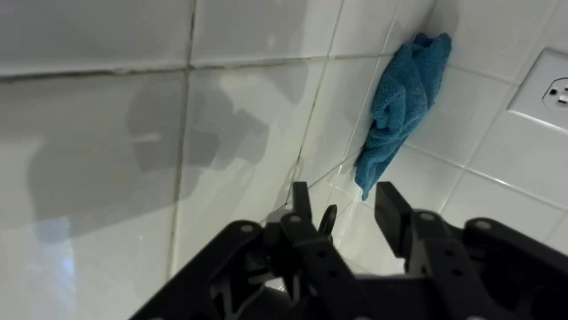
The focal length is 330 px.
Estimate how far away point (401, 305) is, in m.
0.085
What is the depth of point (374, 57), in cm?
27.8
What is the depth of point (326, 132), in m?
0.257
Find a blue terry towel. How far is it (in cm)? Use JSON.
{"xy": [409, 85], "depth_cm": 33.5}
